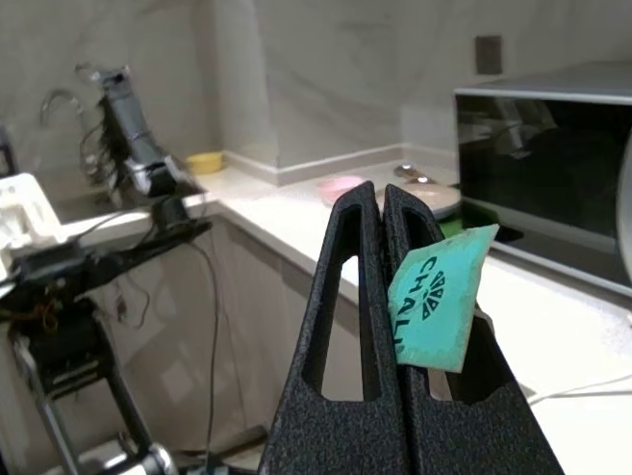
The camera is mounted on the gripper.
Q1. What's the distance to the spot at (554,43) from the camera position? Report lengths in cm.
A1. 126.1 centimetres

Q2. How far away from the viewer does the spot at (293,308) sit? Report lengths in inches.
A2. 54.5 inches

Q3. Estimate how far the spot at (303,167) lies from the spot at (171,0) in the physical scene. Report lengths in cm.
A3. 76.6 centimetres

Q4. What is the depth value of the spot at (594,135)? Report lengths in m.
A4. 0.804 metres

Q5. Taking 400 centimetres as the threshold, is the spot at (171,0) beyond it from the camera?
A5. no

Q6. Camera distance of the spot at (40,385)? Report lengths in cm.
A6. 120.3 centimetres

